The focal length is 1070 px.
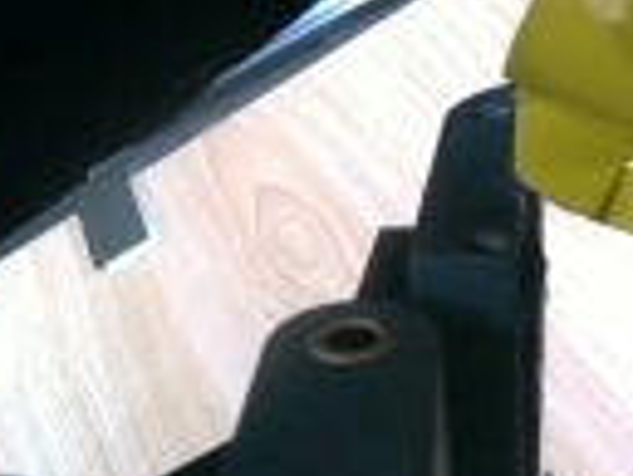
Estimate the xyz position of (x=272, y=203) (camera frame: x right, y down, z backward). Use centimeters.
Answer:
(-1.4, -1.2, -38.0)

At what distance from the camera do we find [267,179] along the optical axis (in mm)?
389

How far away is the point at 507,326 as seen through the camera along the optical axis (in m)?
0.081

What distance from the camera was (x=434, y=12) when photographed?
0.407 metres

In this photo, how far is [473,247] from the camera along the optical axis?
8.2 centimetres

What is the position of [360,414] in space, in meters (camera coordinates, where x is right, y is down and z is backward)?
(0.003, 0.011, -0.070)

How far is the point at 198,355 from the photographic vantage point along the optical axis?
35.1 cm

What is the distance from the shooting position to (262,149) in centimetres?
40.0

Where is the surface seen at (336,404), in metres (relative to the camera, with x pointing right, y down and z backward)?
(0.002, 0.010, -0.071)

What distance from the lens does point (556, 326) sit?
29.8 cm

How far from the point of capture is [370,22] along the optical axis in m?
0.428

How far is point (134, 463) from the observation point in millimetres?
336
